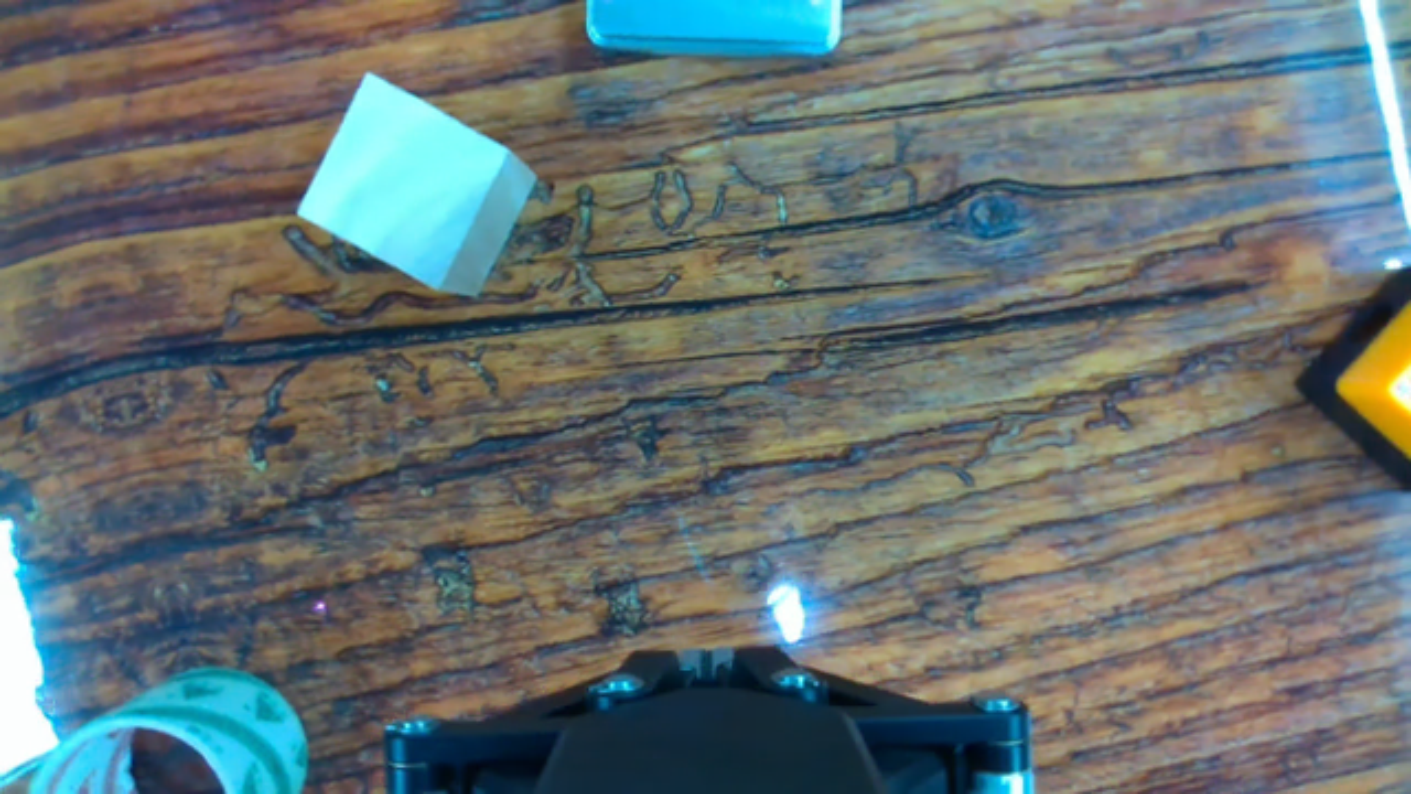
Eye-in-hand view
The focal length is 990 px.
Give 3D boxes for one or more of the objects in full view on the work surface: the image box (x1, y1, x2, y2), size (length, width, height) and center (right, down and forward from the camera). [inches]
- white cube: [298, 73, 536, 296], [2.6, 2.3, 2.4], [-4.3, -3.2, 15.9] in

